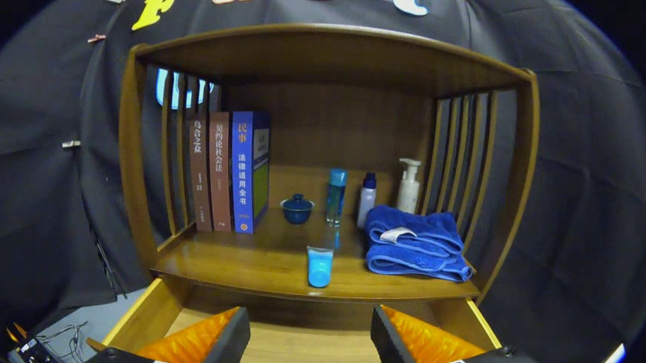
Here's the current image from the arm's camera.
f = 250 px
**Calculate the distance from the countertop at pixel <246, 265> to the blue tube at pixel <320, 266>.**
11.8 centimeters.

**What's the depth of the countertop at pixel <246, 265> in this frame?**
35.9 centimeters.

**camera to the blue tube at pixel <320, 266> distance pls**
34.5 centimeters.

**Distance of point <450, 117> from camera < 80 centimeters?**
Yes.

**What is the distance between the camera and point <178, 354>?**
7.0 centimeters.

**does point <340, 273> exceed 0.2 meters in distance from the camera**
Yes.

